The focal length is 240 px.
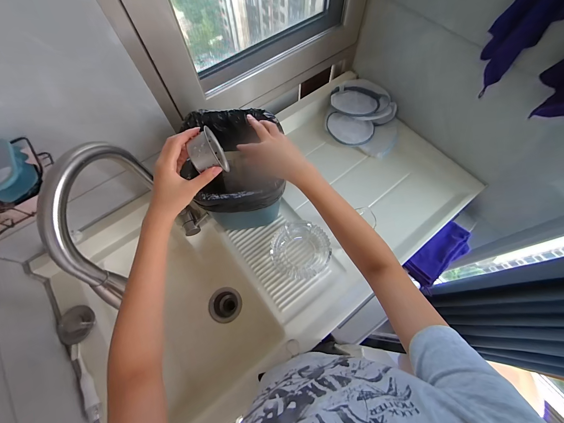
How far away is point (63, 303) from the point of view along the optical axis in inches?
24.52

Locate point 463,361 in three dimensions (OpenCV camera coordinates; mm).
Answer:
(196, 162, 257)

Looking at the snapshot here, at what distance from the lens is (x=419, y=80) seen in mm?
710

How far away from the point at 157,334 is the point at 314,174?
344 millimetres

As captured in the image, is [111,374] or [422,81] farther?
[422,81]

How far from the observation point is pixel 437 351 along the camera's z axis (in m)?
0.279

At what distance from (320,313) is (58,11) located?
2.532 feet

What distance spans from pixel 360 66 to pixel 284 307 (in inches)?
33.14

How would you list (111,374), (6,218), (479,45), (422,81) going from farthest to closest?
(422,81) > (479,45) > (6,218) > (111,374)

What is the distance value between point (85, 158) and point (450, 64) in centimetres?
82.3

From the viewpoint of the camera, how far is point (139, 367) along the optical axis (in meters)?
0.318

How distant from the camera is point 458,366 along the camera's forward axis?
255mm

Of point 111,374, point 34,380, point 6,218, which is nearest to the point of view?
point 111,374

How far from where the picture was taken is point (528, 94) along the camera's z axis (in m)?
0.497

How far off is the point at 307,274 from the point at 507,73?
64.8cm

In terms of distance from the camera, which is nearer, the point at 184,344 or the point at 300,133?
the point at 184,344

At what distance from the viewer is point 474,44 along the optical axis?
544 mm

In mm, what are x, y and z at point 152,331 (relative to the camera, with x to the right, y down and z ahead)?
(-186, 173, 343)

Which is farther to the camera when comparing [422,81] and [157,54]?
[422,81]

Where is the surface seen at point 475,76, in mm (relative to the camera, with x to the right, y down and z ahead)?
(462, -322, 571)

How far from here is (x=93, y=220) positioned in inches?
25.78

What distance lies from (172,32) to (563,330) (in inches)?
41.69

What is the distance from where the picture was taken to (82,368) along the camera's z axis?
0.546m
